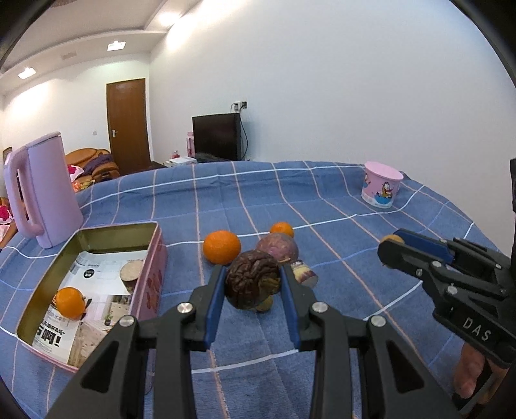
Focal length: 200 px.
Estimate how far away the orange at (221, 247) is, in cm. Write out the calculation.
Physical size ≈ 4.5 cm
Edge pixels: (203, 247), (241, 247)
Size in pixels = 241 − 203 = 38 px
Distance = focal length × physical size / size in pixels = 200 × 4.5 / 38 = 23.7 cm
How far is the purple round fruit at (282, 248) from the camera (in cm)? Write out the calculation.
Physical size ≈ 4.3 cm
Edge pixels: (263, 237), (298, 257)
Size in pixels = √((298 − 263)² + (257 − 237)²) = 40 px
Distance = focal length × physical size / size in pixels = 200 × 4.3 / 40 = 21.5 cm
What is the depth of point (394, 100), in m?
0.70
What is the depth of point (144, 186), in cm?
37.1
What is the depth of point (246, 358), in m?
0.13
